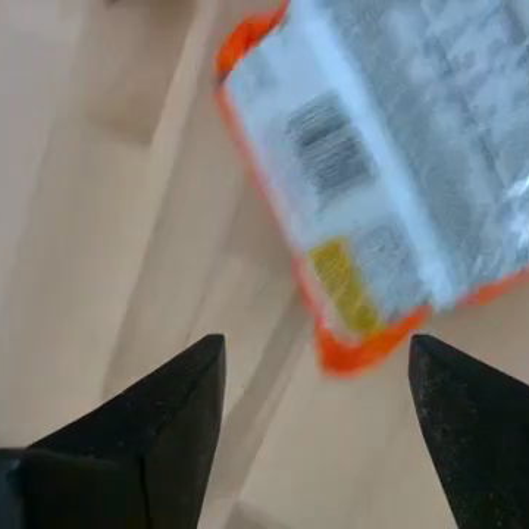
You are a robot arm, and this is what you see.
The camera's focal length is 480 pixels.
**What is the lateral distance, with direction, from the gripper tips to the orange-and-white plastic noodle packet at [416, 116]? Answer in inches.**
1.4 to the right

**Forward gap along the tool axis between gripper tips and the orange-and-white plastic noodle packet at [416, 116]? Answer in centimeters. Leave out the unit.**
6.0

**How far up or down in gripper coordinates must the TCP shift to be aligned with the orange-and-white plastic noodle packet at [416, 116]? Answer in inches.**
2.0 up

